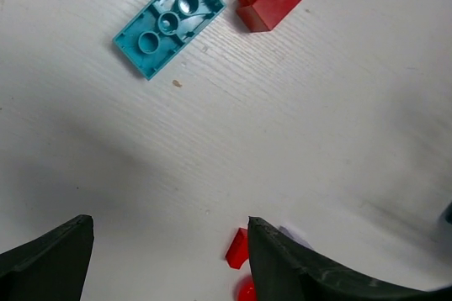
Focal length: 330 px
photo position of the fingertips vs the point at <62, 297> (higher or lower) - Higher.
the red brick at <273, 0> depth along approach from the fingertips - 122 millimetres.
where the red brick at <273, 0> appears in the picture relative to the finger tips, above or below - Above.
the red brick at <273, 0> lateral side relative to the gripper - Right.
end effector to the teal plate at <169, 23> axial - 123 millimetres.
